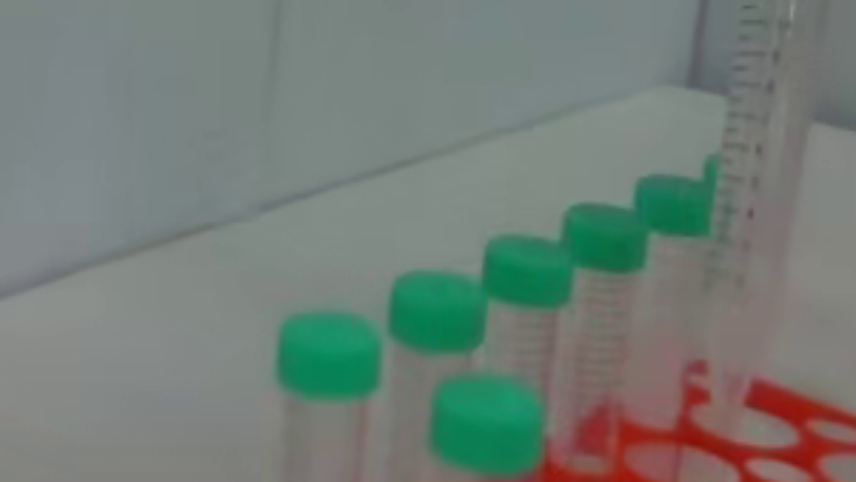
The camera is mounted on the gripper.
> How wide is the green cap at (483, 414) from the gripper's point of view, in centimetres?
~2.0 cm.
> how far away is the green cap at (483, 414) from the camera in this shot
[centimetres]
~31.5 cm.
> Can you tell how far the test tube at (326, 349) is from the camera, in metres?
~0.336 m.
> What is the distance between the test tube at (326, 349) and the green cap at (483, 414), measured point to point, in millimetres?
~35 mm.
